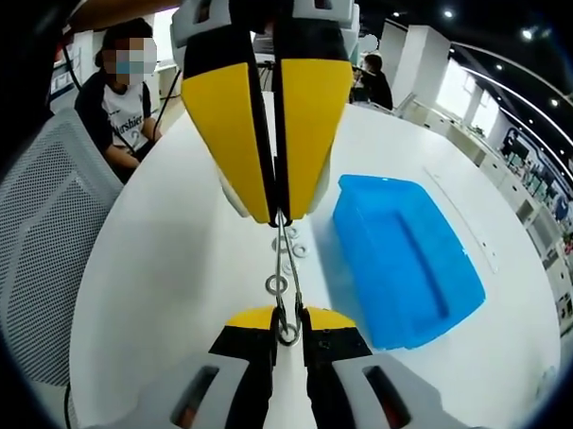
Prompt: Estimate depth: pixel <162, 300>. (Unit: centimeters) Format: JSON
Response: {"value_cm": 13.1}

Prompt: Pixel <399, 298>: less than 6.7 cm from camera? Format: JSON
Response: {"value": false}

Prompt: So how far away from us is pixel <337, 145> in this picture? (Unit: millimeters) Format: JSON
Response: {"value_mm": 367}

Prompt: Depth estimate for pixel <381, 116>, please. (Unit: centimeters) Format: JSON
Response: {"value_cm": 64.2}

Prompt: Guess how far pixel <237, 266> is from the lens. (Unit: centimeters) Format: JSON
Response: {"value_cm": 16.7}

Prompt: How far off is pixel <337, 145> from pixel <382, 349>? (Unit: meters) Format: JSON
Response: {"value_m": 0.348}

